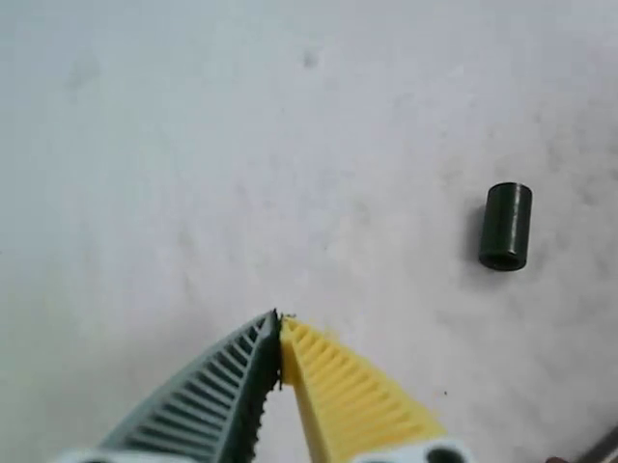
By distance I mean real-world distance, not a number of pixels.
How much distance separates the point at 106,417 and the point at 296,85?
187mm

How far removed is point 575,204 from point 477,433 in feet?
0.367

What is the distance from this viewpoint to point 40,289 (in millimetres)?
204

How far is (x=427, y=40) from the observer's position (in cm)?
25.3

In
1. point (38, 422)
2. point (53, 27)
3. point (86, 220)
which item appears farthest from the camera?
point (53, 27)

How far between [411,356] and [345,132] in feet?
0.378

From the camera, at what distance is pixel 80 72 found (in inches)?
10.70

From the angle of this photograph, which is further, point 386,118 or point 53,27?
point 53,27

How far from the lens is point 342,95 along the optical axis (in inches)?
9.35

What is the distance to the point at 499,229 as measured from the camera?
179 millimetres

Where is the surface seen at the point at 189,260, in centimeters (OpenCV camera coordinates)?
(-5.6, 1.3, 20.2)

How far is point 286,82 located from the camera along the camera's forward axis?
0.247m

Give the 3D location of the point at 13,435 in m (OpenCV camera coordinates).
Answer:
(-0.121, 0.082, 0.175)

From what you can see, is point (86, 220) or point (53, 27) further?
point (53, 27)

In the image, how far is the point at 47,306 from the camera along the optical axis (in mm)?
200

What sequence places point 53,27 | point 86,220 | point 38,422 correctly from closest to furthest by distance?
point 38,422 < point 86,220 < point 53,27

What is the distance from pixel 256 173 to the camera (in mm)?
220

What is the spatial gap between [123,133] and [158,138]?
0.022 m

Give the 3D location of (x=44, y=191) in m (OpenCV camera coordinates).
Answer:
(-0.140, -0.022, 0.231)

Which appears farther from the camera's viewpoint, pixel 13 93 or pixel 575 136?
pixel 13 93

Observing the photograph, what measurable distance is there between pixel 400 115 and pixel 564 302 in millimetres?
117

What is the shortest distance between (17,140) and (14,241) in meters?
0.069

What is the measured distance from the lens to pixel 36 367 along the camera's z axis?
18.8 cm
